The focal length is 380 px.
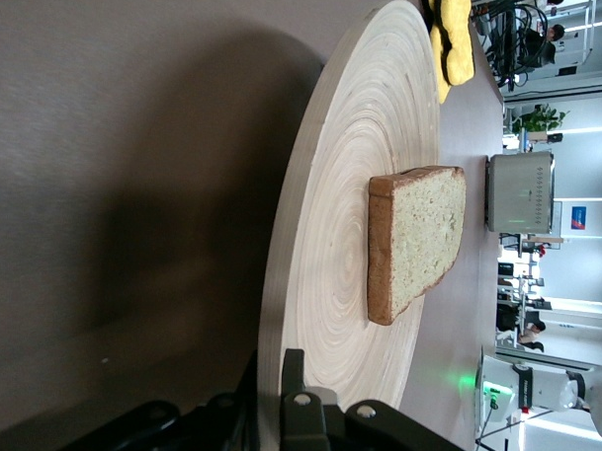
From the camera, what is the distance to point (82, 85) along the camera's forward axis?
0.405 feet

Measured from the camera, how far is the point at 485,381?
1.161m

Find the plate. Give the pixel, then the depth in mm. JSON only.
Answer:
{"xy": [348, 184], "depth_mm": 234}

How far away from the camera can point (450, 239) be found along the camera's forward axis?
0.351 m

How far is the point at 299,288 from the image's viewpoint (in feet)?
0.629

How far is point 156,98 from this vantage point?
0.489 feet

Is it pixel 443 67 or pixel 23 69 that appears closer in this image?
pixel 23 69

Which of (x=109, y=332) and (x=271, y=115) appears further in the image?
(x=271, y=115)

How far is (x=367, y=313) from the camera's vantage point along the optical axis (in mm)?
285

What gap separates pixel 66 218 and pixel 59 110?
34 millimetres

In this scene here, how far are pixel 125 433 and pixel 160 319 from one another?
0.184 feet

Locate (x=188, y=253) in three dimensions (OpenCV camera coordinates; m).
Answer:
(-0.049, 0.012, 0.166)

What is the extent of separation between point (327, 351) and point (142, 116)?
0.165 m

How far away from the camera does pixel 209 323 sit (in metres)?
0.178

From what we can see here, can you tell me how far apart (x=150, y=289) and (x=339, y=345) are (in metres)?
0.138

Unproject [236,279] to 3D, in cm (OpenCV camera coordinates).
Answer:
(-3.3, 2.7, 19.4)

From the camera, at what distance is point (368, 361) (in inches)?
11.26

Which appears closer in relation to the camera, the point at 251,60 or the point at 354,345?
the point at 251,60
